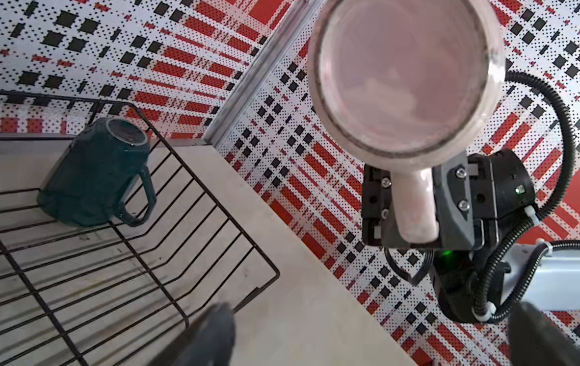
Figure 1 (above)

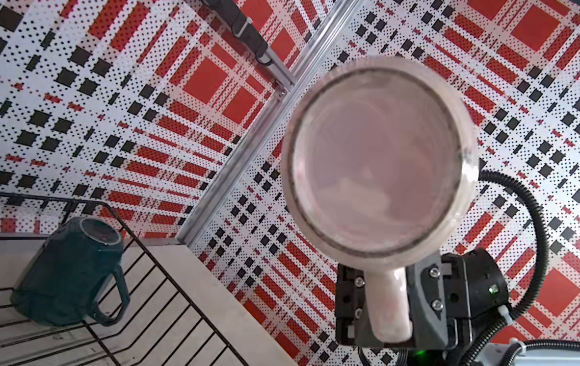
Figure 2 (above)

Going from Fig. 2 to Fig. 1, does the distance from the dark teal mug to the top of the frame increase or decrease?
decrease
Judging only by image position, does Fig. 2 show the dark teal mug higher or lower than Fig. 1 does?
lower
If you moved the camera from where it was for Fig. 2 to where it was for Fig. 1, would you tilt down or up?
down
